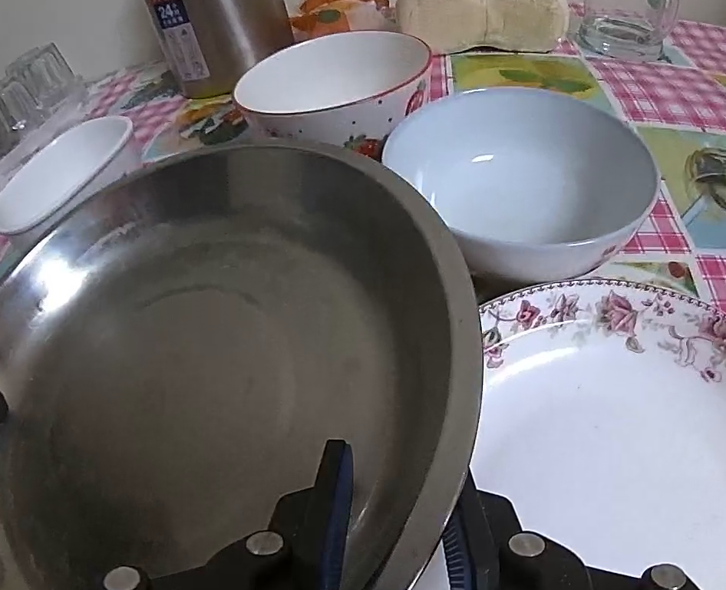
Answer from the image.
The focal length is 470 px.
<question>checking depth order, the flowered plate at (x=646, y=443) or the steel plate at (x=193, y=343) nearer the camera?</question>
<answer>The flowered plate.</answer>
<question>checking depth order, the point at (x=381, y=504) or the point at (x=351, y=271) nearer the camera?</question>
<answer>The point at (x=381, y=504).</answer>
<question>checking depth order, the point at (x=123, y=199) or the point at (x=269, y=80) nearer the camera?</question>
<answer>The point at (x=123, y=199).</answer>
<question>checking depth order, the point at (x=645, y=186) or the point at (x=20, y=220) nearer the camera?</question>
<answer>The point at (x=645, y=186).</answer>
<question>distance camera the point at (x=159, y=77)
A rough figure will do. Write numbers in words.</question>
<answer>Forty-eight centimetres.</answer>
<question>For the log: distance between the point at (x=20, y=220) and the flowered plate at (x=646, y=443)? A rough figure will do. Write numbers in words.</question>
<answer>Thirty-seven centimetres.</answer>
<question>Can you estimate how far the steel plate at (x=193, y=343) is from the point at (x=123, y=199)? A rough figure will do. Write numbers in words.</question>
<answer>Nine centimetres.</answer>
